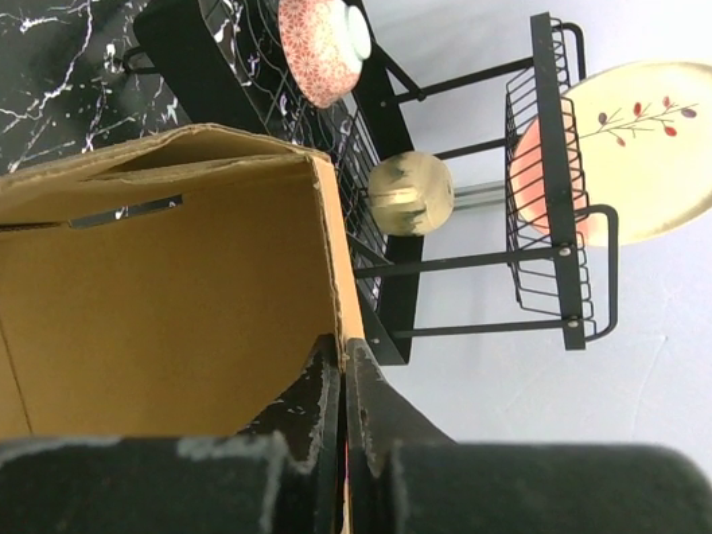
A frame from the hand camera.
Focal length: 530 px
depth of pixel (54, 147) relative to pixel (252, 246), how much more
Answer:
Looks like 3.5 in.
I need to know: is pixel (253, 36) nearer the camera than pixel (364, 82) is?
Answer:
yes
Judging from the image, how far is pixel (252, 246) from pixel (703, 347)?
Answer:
22.4 in
